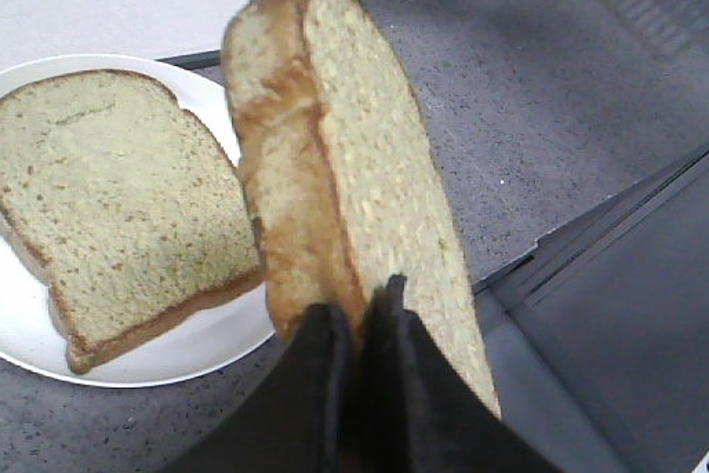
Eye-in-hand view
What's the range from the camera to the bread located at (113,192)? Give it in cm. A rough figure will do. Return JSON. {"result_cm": 31}
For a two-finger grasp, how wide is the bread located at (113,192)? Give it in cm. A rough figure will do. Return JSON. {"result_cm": 11}
